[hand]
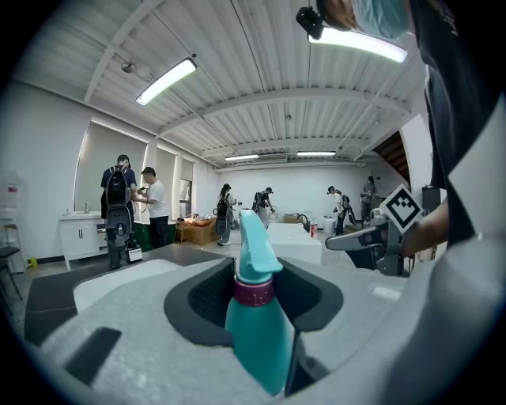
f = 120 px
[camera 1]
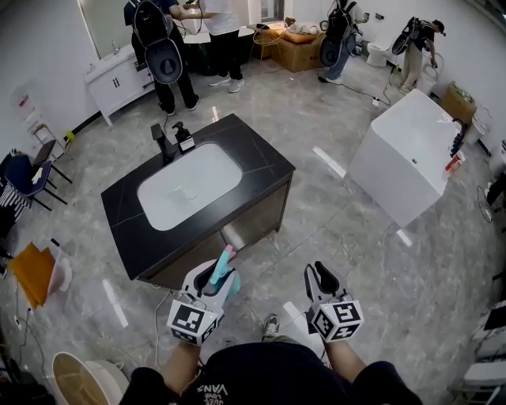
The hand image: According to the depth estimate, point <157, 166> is 2.7 m from the camera.
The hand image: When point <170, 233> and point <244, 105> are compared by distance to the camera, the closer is point <244, 105>.
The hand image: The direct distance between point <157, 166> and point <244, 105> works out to 2.8 m.
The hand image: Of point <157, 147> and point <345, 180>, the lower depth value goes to point <157, 147>.
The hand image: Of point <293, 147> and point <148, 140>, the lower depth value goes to point <148, 140>.
